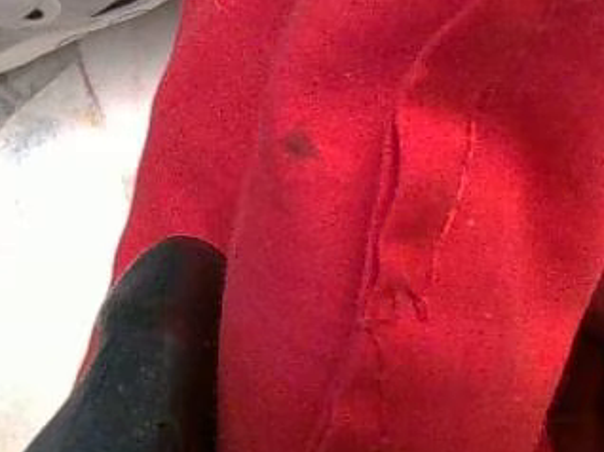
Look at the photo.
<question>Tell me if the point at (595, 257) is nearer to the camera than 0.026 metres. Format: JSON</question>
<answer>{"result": false}</answer>
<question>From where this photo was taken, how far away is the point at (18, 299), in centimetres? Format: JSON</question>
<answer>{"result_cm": 69.0}</answer>
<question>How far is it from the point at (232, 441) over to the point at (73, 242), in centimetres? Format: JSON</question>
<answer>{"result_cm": 66.7}</answer>
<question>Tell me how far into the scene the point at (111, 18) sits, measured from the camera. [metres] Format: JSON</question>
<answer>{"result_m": 0.629}</answer>
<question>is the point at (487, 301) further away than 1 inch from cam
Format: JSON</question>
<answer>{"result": true}</answer>
